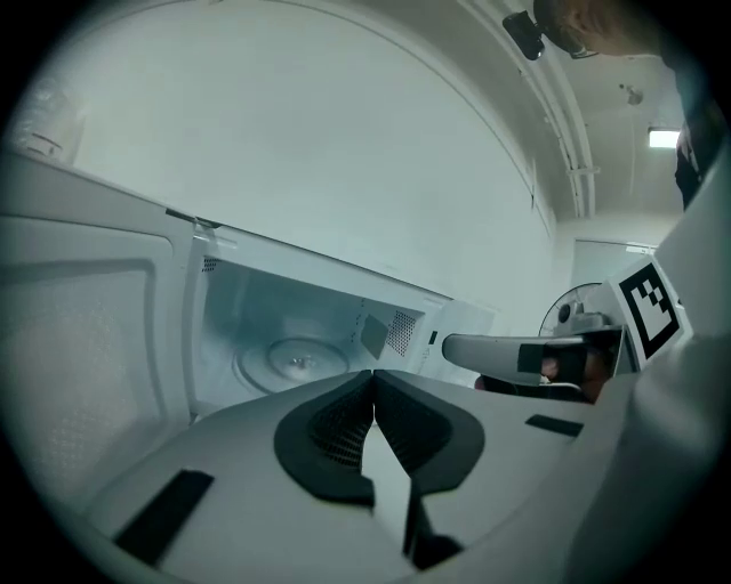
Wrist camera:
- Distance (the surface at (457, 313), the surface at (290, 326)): 0.376 metres
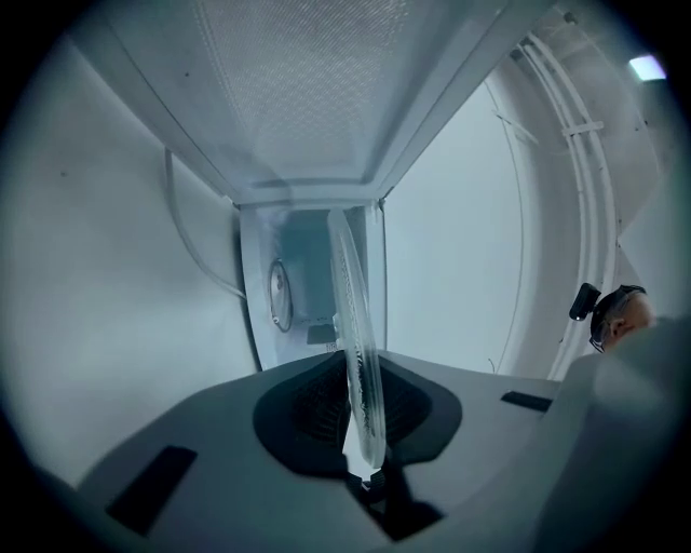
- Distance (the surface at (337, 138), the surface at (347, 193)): 0.104 metres
